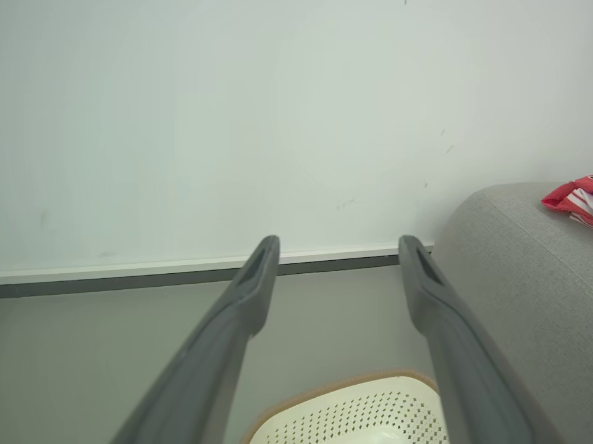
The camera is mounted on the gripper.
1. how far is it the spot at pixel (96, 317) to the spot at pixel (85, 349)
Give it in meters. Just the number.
0.070
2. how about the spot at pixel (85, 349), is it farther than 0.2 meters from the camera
Yes.
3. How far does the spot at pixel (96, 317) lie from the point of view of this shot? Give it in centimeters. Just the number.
62.2
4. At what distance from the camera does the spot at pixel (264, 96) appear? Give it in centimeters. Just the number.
51.3
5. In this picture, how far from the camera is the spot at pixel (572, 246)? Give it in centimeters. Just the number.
37.9
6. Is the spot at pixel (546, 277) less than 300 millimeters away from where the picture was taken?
No.
